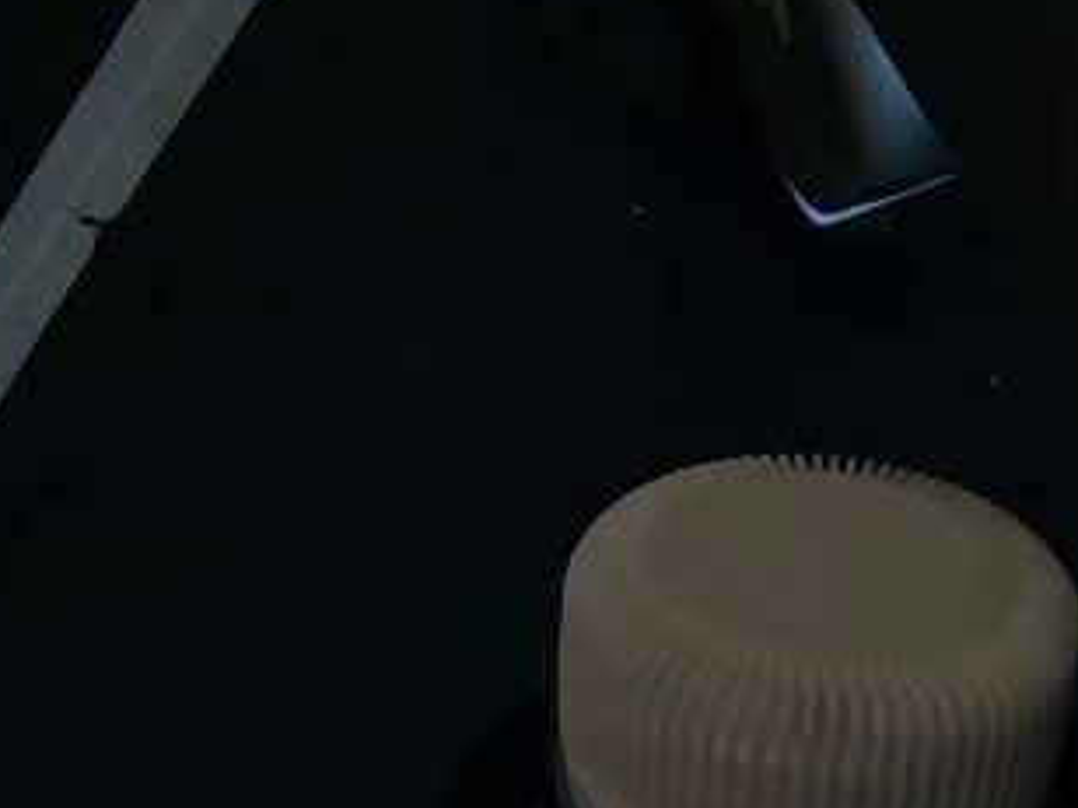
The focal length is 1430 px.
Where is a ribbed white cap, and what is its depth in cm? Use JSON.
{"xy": [817, 655], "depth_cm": 7.1}
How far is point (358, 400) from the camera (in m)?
0.392
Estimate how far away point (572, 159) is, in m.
0.390
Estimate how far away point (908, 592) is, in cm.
7.6
